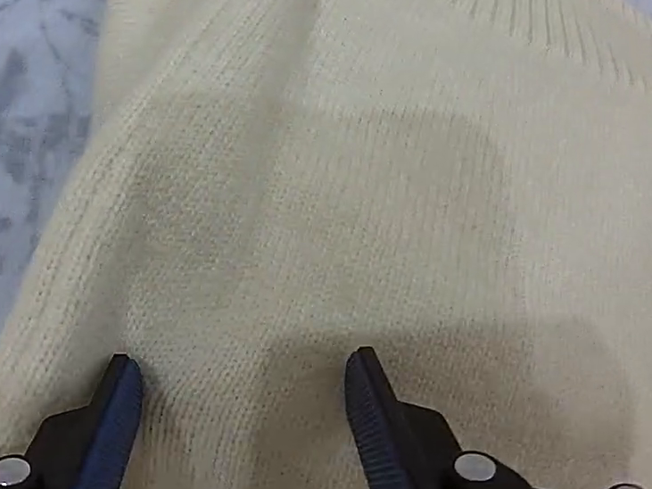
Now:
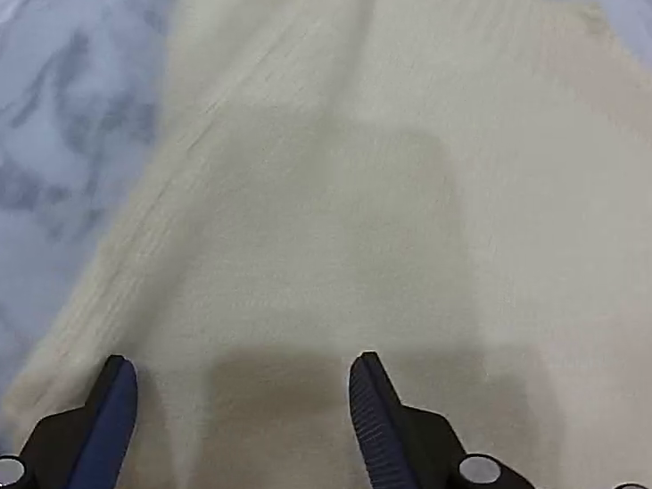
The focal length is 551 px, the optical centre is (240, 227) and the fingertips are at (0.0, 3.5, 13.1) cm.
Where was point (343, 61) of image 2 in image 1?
[285, 41]
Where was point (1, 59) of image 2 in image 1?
out of view
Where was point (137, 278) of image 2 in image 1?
[70, 298]
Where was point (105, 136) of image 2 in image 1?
[46, 157]
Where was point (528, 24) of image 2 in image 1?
out of view
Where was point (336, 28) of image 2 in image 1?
[273, 6]
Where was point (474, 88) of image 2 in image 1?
[446, 58]
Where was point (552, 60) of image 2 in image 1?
[536, 17]
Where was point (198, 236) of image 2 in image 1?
[135, 243]
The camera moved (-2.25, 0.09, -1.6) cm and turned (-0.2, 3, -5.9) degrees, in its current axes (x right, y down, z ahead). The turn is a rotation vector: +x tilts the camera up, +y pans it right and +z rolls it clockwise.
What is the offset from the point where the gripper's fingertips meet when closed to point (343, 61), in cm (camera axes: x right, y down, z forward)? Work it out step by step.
Match in image 1: (285, 41)
Lens distortion: small
With the camera's turn undone = (285, 41) rotated by (0.2, -3, 5.9) degrees = (275, 44)
Parallax in x = 275 − 343 = -68 px
Pixels from centre = 275 − 240 = 35 px
Depth = (focal length × move right − pixels from centre × move ahead) ÷ parallax = (551 × (-2.25) − 35 × (-1.6)) ÷ (-68) = (-1239.75 − (-56)) ÷ (-68) = -1183.75 ÷ (-68) = 17.4 cm
Right of the camera ≈ 3.4 cm
Down from the camera ≈ -5.5 cm
From the fingertips = (right, down, depth) − fingertips = (3.4, -5.5, 17.4) − (0.0, 3.5, 13.1) = (3.4, -9.0, 4.3) cm
Between the fingers? no
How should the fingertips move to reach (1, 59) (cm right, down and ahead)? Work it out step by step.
Match in image 1: out of view, so can't triangulate
Depth by eye ≈ 18.2 cm
Right of the camera ≈ -8.8 cm
Down from the camera ≈ -6.2 cm
From the fingertips = (right, down, depth) − fingertips = (-8.8, -6.2, 18.2) − (0.0, 3.5, 13.1) = (-8.8, -9.7, 5.1) cm
Between the fingers? no
